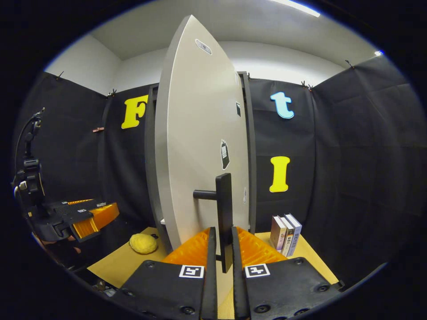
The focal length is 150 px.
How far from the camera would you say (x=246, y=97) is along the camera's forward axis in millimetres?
321

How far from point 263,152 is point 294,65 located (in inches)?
43.63

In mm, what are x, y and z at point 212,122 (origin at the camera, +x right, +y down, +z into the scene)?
(-2, -51, 169)

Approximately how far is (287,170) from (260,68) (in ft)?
3.329

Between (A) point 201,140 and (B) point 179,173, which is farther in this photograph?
(A) point 201,140

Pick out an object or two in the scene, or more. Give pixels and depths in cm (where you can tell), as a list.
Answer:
- wooden table (123, 264)
- door (198, 146): 14.2 cm

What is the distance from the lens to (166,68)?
0.346 ft

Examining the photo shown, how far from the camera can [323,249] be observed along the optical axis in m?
0.563

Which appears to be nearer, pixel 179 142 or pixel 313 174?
pixel 179 142

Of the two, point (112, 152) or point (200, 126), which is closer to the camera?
point (200, 126)

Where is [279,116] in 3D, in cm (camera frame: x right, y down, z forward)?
(46.6, -35.9, 90.1)

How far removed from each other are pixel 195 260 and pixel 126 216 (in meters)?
1.031

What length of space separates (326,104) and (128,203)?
1.624 metres

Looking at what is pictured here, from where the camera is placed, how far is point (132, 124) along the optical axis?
85.7 centimetres

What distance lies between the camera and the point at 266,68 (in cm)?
97.0

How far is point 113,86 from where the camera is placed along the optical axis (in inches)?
32.88

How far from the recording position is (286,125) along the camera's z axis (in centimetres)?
89.4

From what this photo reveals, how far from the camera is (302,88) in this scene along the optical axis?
2.939 feet
